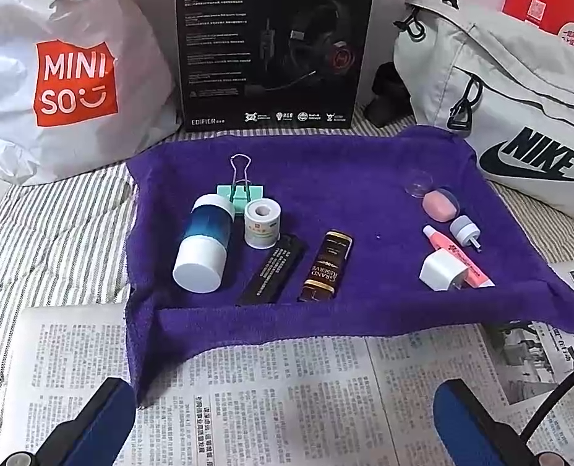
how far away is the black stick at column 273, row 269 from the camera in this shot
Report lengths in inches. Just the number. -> 11.2
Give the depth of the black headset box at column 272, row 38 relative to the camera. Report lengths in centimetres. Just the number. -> 37.8
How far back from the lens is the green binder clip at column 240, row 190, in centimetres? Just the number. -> 33.7
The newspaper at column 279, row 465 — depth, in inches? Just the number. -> 7.7
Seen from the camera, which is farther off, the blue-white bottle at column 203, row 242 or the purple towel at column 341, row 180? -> purple towel
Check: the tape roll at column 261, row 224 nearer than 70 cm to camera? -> yes
